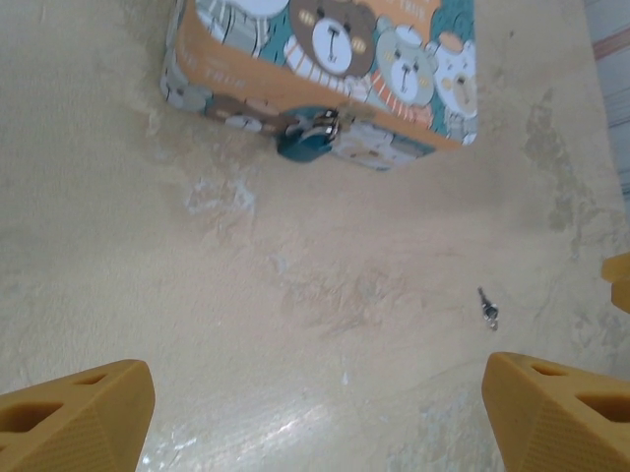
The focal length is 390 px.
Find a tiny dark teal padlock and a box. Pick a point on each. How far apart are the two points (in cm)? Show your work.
Tiny dark teal padlock: pixel (302, 145), depth ≈ 22.6 cm
Box: pixel (261, 66), depth ≈ 16.3 cm
Gap across the image ≈ 2.5 cm
Depth gap = 22.6 - 16.3 = 6.3 cm
Distance = √(gap across the image² + depth gap²) = √(2.5² + 6.3²) = 6.8 cm
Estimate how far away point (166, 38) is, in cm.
20.9
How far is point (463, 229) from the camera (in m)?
0.334
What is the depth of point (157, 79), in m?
0.207
